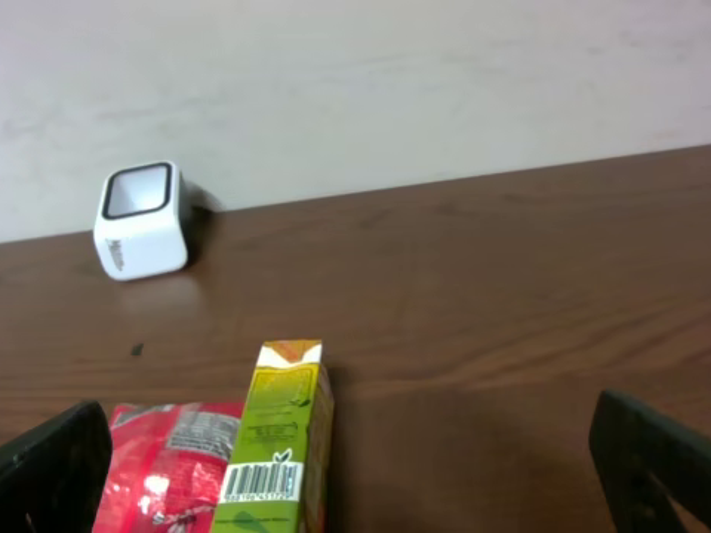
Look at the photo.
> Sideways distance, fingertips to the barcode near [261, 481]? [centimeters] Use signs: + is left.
+3.6
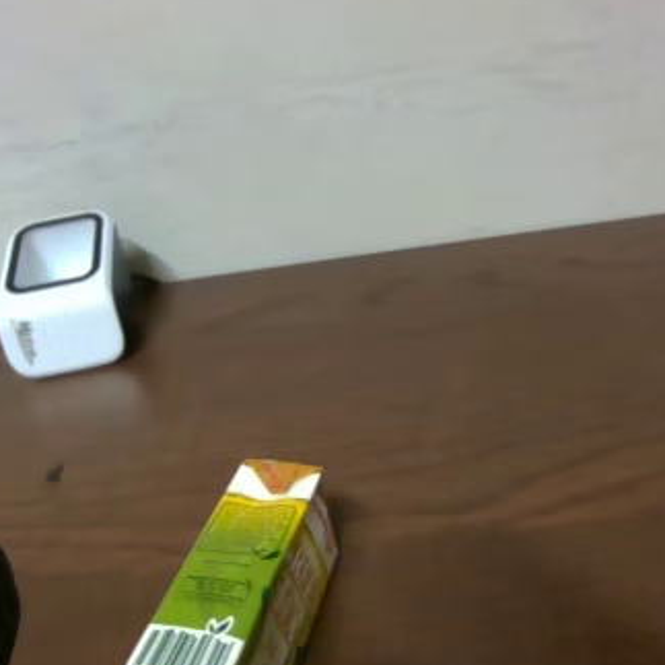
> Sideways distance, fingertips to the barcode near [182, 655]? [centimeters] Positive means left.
+5.1
